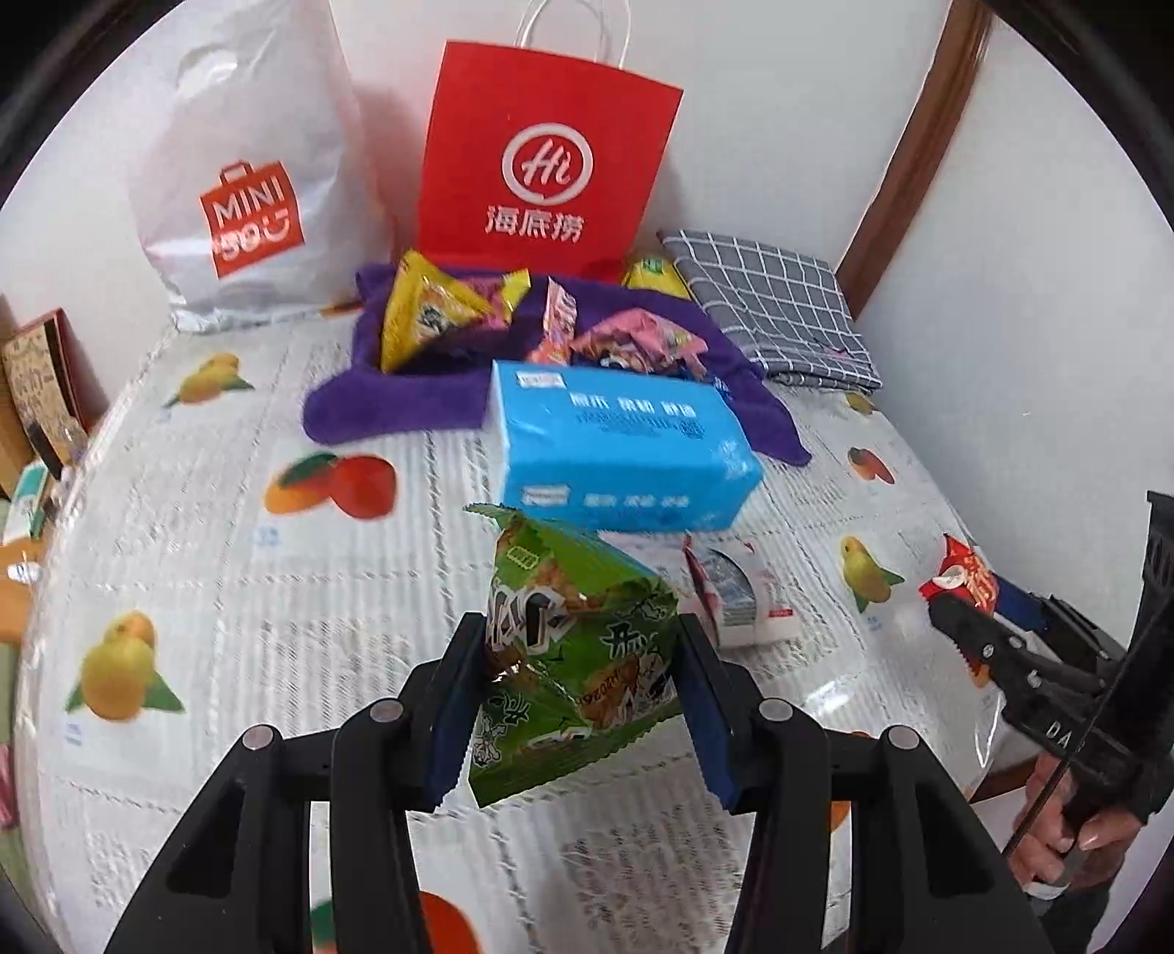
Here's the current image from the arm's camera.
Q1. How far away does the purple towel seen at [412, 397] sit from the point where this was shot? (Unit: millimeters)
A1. 262 millimeters

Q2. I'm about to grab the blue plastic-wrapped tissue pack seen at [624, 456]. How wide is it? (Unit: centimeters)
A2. 9.9 centimeters

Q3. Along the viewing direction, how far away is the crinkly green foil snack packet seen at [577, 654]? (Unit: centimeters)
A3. 8.9 centimeters

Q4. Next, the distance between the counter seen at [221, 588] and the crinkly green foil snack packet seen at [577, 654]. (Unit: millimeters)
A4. 206 millimeters

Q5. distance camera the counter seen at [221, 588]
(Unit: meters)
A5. 0.178 meters

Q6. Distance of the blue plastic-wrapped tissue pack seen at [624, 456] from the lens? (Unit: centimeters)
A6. 22.8 centimeters

